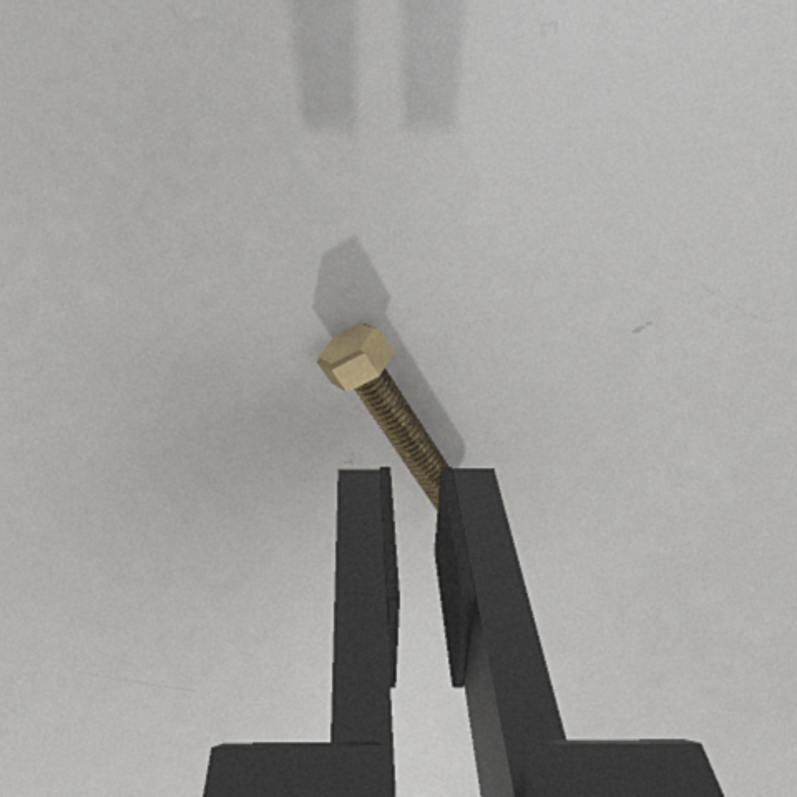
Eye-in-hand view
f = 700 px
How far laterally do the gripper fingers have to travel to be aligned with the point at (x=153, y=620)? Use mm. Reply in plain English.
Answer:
For the fingers to line up with the point at (x=153, y=620), the hand should shift 64 millimeters left.
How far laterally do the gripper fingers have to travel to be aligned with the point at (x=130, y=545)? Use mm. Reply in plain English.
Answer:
For the fingers to line up with the point at (x=130, y=545), the hand should shift 65 millimeters left.
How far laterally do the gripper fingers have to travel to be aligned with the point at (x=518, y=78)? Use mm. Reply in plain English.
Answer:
For the fingers to line up with the point at (x=518, y=78), the hand should shift 18 millimeters right.
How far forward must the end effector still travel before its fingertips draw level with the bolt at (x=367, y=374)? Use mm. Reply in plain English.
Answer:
Along the tool axis, the bolt at (x=367, y=374) sits beyond the tool tip by 28 millimeters.
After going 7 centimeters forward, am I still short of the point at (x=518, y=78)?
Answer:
No.
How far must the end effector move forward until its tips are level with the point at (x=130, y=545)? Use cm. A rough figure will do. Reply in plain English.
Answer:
To be level with the point at (x=130, y=545), the gripper must still advance 4 centimeters.
